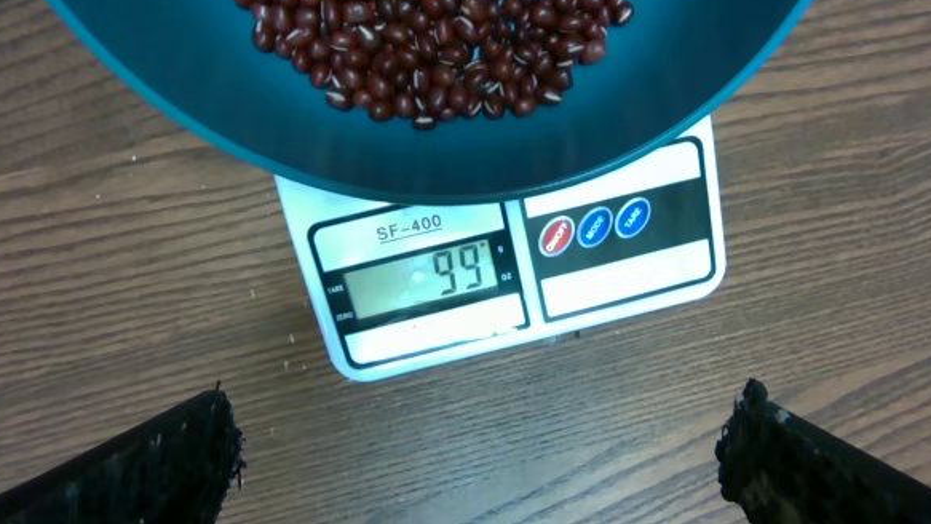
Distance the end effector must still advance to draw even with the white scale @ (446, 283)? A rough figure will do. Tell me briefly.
Something like 90mm.
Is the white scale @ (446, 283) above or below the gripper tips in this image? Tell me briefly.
The white scale @ (446, 283) appears above the gripper tips in the image.
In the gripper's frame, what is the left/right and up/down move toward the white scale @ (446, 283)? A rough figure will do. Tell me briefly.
Move the gripper 16mm left and 24mm down.
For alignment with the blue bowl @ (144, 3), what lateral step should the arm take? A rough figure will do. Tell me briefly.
That's 75mm left.
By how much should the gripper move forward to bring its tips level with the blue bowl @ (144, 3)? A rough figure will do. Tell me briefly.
Still 52mm.
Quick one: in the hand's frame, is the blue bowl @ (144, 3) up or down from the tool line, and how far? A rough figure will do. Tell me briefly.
Moving 69mm up aligns it.
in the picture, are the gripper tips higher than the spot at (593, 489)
Yes.
